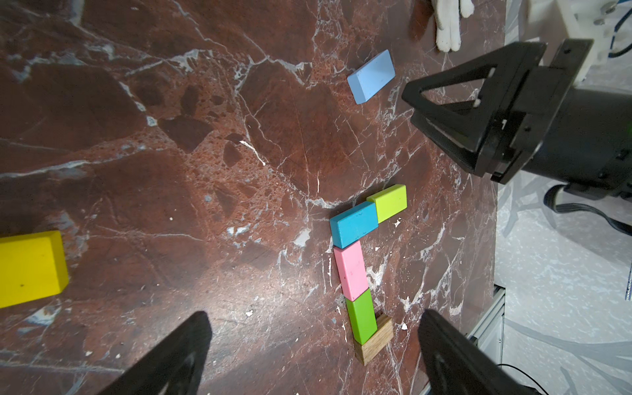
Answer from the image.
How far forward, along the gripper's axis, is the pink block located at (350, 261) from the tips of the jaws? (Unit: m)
0.125 m
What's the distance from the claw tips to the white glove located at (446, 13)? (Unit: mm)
426 mm
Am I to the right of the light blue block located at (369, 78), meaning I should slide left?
No
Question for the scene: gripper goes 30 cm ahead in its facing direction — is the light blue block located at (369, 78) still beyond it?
No
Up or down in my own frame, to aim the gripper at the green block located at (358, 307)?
Down
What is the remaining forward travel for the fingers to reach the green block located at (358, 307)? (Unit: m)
0.113 m
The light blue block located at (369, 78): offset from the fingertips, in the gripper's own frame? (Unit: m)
Right by 0.059 m, then up by 0.086 m, then forward by 0.202 m
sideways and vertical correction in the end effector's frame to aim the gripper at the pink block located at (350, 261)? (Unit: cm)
Right by 3.9 cm, then down by 8.1 cm
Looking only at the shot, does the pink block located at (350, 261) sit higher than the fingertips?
Yes
